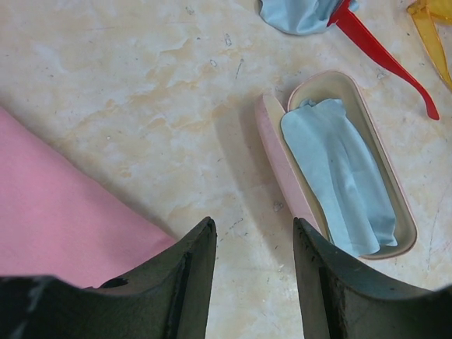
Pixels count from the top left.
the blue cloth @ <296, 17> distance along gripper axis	20.3 cm
